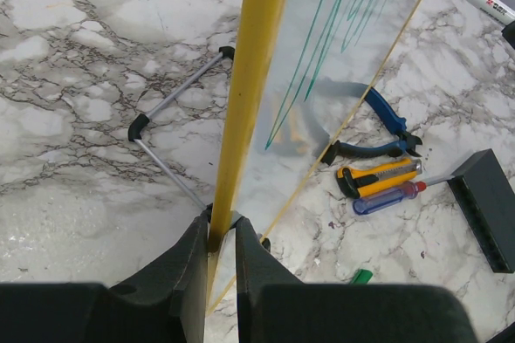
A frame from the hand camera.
> Is the target, the yellow utility knife seen at x=356, y=182, left or right of where the fingers are?
right
> The distance from the gripper fingertips to the white marker seen at x=486, y=3 is what?
23.1 cm
> How far is the screwdriver seen at x=387, y=197 from where the fingertips are?
32.3 cm
